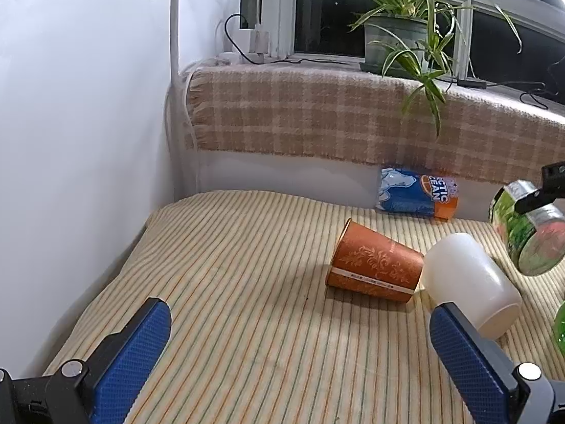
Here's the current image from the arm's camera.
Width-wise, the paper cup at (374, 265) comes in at 5.7cm.
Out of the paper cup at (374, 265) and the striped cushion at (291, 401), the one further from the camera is the paper cup.
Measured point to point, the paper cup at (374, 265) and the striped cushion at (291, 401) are 14.0cm apart.
